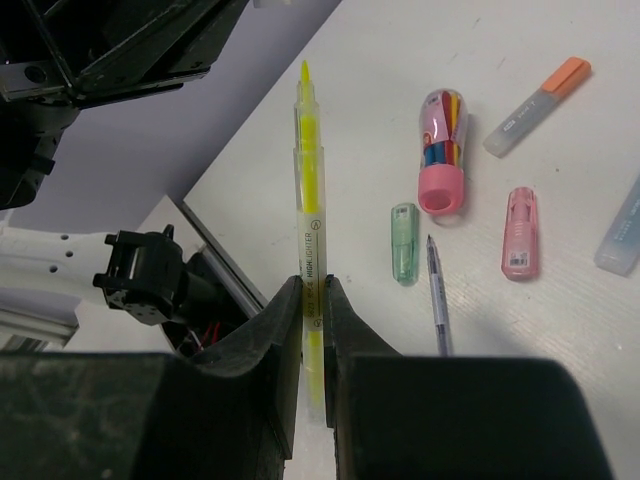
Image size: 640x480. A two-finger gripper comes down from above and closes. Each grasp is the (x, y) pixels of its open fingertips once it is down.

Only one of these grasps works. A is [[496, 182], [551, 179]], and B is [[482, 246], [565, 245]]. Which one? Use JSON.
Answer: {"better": "B", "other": "misses"}

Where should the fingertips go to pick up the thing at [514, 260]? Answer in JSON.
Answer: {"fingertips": [[493, 234], [552, 231]]}

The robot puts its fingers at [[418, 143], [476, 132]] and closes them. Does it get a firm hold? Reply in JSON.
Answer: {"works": true}

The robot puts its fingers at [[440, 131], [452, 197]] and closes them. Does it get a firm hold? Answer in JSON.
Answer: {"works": false, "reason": "too_narrow"}

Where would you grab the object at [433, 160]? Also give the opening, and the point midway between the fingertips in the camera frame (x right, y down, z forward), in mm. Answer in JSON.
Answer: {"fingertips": [[416, 164], [476, 153]], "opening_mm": 63, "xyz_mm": [120, -80, 402]}

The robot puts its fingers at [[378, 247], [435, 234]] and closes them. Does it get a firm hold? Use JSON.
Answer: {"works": true}

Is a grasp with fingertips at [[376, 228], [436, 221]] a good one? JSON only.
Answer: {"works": false, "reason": "blocked"}

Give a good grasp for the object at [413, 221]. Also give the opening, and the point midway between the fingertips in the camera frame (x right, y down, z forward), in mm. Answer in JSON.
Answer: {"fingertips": [[384, 245], [427, 240]], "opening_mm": 46, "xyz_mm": [77, 6, 396]}

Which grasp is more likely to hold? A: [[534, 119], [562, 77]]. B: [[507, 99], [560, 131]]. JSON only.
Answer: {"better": "B", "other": "too_narrow"}

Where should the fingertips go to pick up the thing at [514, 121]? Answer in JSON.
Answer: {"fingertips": [[520, 102], [549, 121]]}

